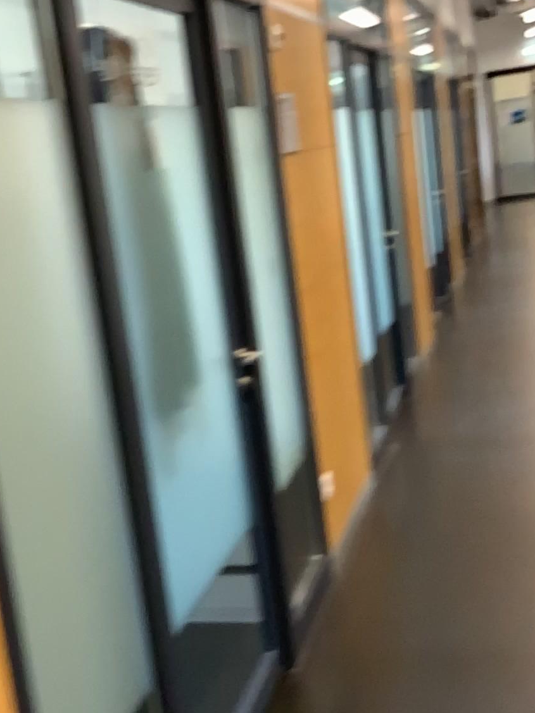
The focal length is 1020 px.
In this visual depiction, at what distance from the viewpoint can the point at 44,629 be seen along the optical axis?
5.85 ft

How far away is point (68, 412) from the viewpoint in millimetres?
1923

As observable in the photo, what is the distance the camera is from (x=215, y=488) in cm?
300

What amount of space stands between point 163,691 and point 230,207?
1484 mm

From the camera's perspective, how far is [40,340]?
1831 mm

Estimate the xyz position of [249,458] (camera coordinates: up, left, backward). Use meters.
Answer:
(-0.31, 0.06, -3.05)

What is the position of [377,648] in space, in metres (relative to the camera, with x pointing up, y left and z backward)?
(-0.92, -0.34, -3.26)

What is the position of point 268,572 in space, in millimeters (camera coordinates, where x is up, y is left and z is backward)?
(-672, 0, -3181)

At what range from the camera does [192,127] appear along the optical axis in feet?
9.17

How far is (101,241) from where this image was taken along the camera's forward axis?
2063 mm

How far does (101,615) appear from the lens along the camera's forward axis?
6.59 feet

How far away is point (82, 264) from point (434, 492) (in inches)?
115

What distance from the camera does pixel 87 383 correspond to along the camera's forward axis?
200 cm

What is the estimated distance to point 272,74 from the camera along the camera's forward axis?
3.63 m
